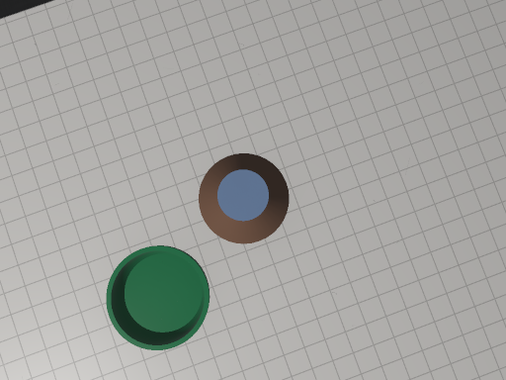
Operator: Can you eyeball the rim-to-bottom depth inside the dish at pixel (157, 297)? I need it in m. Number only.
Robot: 0.02
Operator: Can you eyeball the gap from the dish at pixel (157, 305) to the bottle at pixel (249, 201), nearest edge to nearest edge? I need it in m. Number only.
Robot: 0.03
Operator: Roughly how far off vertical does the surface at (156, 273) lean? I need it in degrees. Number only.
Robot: 90
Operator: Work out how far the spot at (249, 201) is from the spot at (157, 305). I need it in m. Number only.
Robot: 0.18
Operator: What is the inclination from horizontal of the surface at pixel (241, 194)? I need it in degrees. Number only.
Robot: 0
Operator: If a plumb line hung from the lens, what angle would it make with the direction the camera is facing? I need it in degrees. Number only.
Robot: 4
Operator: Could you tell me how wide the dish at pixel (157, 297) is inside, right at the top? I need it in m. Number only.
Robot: 0.08
